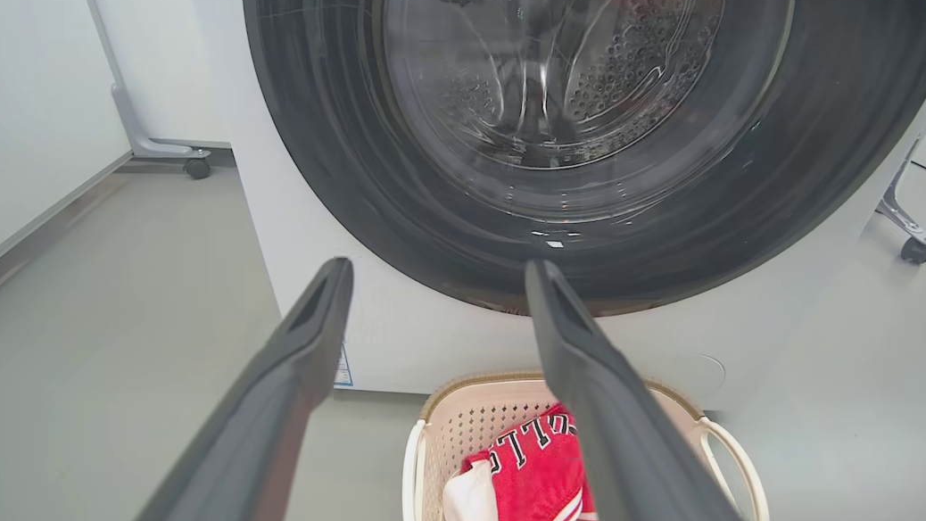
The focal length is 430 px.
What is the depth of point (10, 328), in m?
0.677
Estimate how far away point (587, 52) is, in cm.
35.8
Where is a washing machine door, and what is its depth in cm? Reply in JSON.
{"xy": [305, 119], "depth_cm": 33.4}
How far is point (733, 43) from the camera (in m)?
0.326
